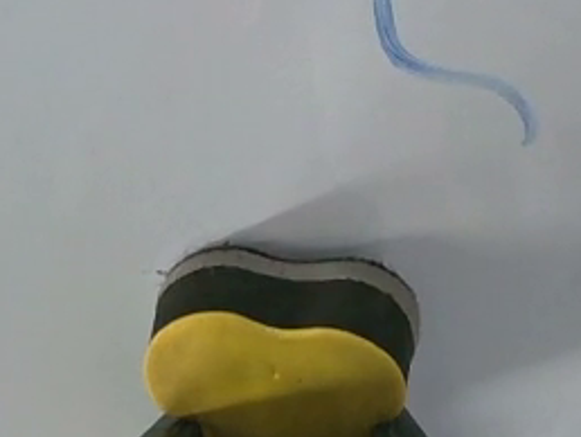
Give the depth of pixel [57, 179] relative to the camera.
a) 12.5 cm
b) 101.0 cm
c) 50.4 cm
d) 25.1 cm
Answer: a
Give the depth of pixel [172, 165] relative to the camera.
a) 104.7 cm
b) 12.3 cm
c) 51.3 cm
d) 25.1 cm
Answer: b
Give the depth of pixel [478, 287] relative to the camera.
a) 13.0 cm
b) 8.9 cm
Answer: a
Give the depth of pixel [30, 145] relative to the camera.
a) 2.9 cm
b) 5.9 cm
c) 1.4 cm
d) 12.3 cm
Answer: d
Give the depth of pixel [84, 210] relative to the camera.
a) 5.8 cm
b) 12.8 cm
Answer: b
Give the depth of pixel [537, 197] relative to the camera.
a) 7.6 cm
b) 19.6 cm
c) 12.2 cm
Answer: c
